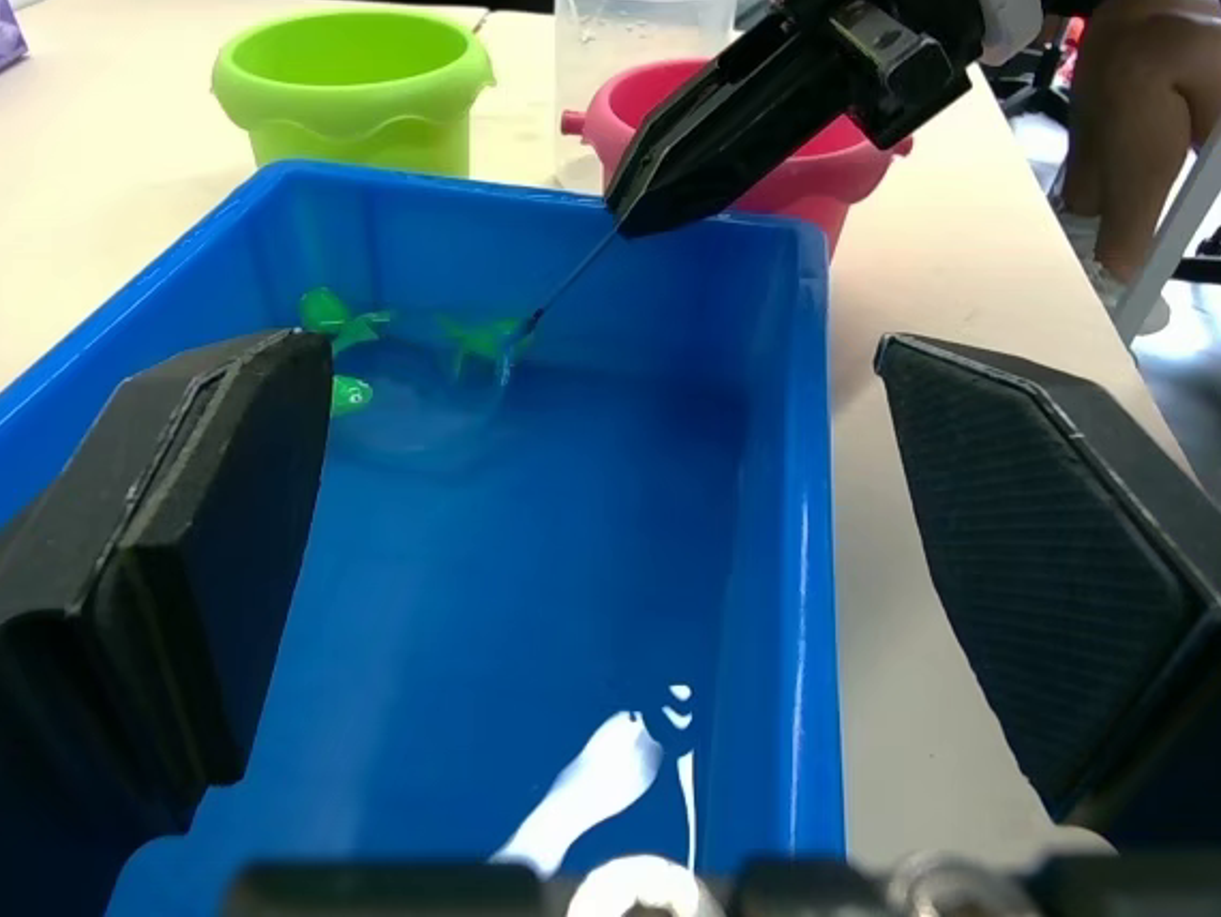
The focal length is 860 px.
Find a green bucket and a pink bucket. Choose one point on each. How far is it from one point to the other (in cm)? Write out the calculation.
Green bucket: pixel (397, 118), depth ~ 34.3 cm
Pink bucket: pixel (840, 168), depth ~ 28.5 cm
Difference across the image ~ 16.3 cm
Depth difference = 34.3 - 28.5 = 5.8 cm
Distance = sqrt(difference across the image**2 + depth difference**2) = sqrt(16.3**2 + 5.8**2) = 17.3 cm
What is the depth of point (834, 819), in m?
0.13
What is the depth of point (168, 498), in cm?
6.1
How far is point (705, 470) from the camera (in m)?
0.28
